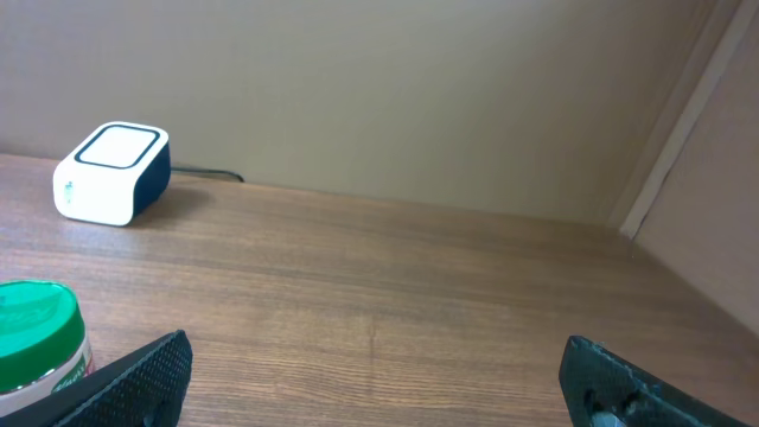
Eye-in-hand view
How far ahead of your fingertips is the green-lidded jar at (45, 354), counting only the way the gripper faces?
8.0 cm

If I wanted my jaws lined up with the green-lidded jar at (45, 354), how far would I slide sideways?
left 17.6 cm

